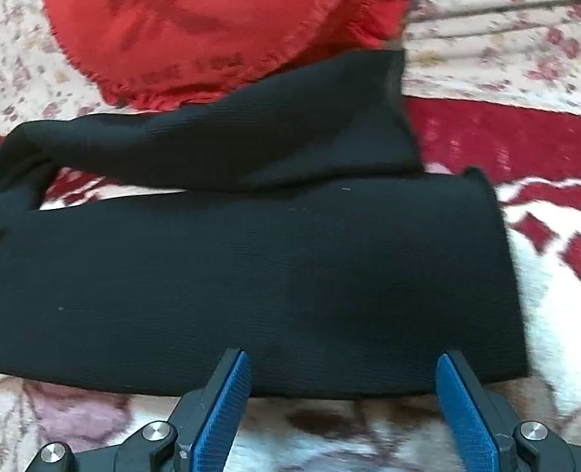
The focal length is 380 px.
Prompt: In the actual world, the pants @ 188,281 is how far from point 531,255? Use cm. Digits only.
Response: 16.2

